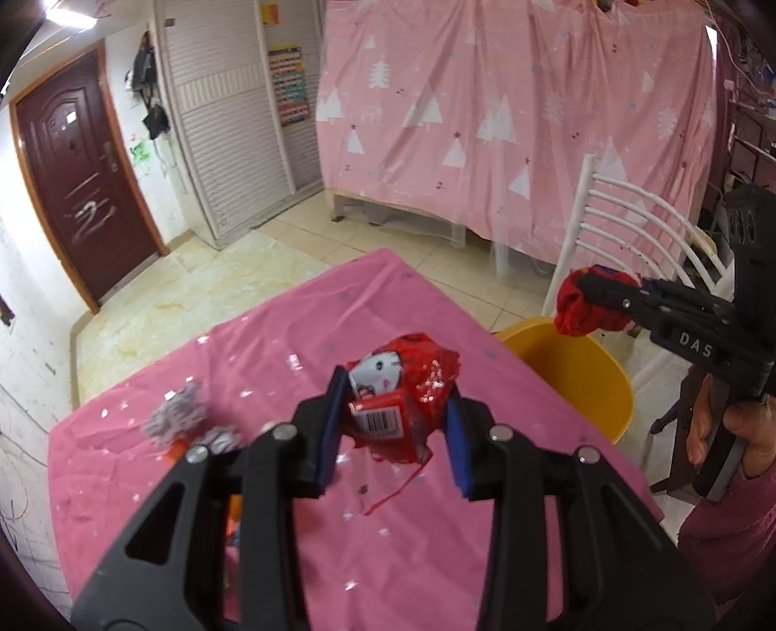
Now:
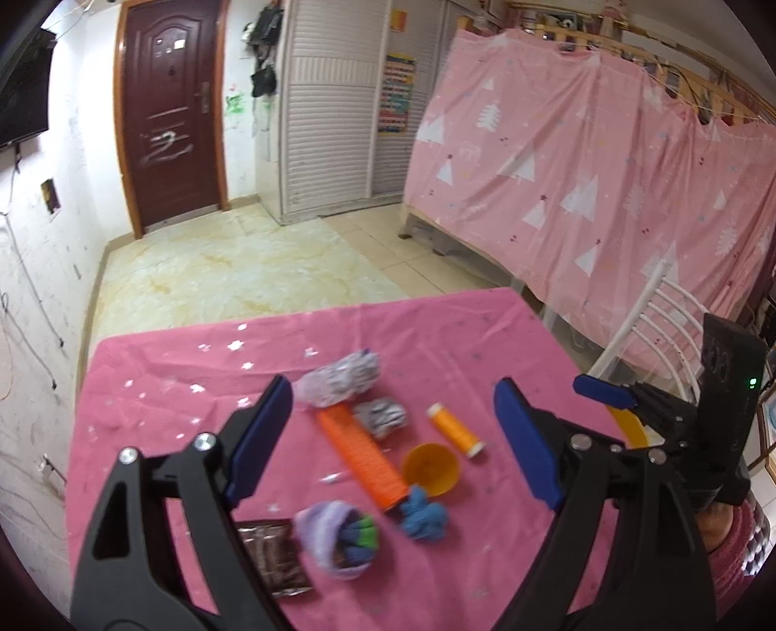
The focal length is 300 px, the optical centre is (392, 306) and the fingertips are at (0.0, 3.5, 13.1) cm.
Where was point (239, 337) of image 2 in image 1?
[125, 395]
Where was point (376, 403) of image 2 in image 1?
[207, 436]
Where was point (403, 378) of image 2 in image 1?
[248, 397]
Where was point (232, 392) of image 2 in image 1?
[125, 447]
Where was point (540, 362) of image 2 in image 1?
[416, 326]
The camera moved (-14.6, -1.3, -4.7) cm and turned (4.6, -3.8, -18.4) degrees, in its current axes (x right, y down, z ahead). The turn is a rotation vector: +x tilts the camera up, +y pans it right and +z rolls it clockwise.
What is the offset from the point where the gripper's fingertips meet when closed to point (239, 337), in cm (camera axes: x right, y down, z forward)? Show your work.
Match in image 1: (125, 395)
Lens distortion: too large to triangulate
Estimated depth ≈ 29.0 cm
Right of the camera ≈ -16.4 cm
Down from the camera ≈ 3.3 cm
Offset = (right, down, depth) − fingertips = (-16.4, 3.3, 29.0) − (0.0, 3.5, 13.1) = (-16.4, -0.2, 15.9) cm
Between the fingers? no
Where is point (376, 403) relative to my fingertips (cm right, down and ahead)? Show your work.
Match in image 1: (207, 436)
Lens distortion: too large to triangulate
Estimated depth ≈ 23.4 cm
Right of the camera ≈ -1.3 cm
Down from the camera ≈ 7.9 cm
Offset = (right, down, depth) − fingertips = (-1.3, 7.9, 23.4) − (0.0, 3.5, 13.1) = (-1.3, 4.4, 10.3) cm
Between the fingers? no
